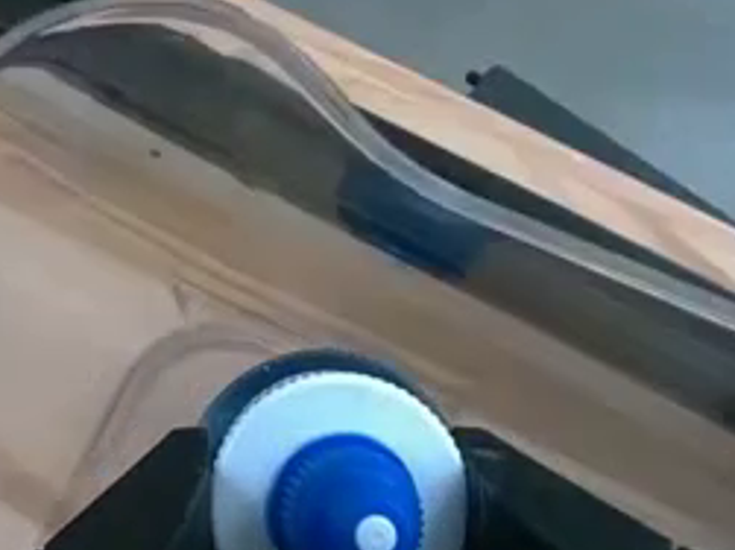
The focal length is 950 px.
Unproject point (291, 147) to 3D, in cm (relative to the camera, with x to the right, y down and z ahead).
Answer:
(-1.9, -3.1, 23.4)

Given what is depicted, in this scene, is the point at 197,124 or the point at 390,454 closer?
the point at 390,454

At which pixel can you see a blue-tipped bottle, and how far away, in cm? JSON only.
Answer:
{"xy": [341, 501], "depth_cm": 9.0}

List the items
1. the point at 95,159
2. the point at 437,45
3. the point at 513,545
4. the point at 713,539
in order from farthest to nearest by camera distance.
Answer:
the point at 437,45 > the point at 95,159 > the point at 713,539 > the point at 513,545

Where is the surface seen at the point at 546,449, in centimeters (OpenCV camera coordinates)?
(3.8, 3.8, 21.4)

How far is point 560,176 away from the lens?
0.227 meters

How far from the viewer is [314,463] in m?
0.092

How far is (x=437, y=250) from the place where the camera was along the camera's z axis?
0.225 m

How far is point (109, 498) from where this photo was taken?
0.269 ft

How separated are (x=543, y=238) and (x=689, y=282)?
0.111 feet

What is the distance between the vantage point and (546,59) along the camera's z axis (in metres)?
1.188

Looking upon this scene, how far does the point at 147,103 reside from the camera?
23.6 centimetres

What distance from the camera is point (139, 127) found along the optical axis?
9.24 inches

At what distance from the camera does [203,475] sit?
0.089 metres

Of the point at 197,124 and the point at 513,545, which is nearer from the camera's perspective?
the point at 513,545

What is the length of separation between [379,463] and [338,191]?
0.144 metres

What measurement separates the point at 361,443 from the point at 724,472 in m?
0.146
